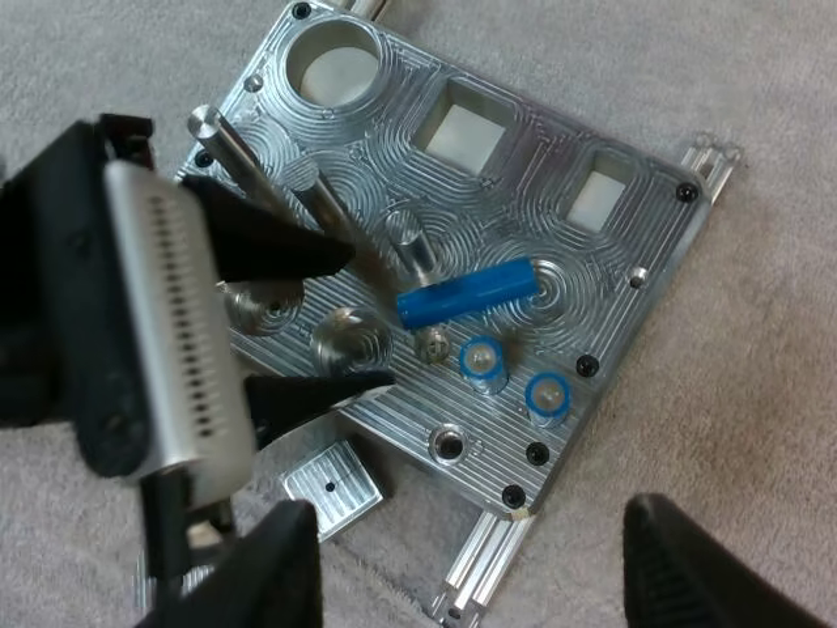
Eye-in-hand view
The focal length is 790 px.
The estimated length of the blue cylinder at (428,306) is 6 cm.
